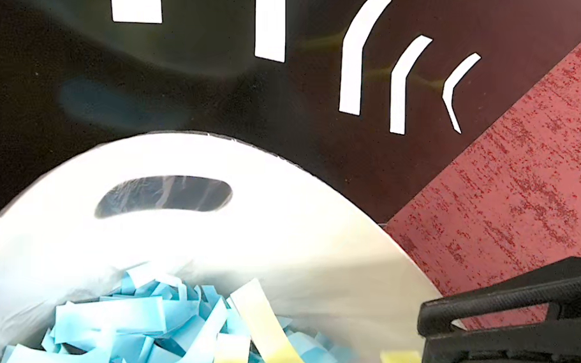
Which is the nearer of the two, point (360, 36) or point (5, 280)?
point (5, 280)

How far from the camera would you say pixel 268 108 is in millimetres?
293

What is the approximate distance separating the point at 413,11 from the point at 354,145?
130 mm

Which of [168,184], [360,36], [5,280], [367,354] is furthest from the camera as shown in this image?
[367,354]

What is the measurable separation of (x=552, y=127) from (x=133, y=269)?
750 mm

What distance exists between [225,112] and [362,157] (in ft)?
0.595

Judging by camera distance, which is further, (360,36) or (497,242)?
(497,242)

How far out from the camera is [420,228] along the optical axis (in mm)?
915

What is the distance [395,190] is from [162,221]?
1.094ft

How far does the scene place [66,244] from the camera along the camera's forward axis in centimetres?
21.1

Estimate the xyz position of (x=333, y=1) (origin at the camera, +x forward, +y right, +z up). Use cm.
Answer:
(24.9, 2.5, 9.9)

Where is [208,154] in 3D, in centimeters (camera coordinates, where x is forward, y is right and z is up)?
(24.5, -4.7, 1.5)

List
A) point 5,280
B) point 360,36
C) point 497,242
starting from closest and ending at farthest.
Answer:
1. point 5,280
2. point 360,36
3. point 497,242

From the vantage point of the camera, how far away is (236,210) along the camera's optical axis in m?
0.284

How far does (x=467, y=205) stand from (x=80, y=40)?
800 mm

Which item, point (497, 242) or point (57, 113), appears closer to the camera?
point (57, 113)

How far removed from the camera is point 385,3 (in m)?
0.272

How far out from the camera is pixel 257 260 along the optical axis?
312mm

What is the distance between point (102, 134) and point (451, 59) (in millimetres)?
282

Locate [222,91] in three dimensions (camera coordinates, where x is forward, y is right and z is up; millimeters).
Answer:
(259, -42, 51)

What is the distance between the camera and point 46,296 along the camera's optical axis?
228 millimetres

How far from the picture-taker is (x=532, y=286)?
0.196m

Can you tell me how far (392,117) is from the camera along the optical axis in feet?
1.276
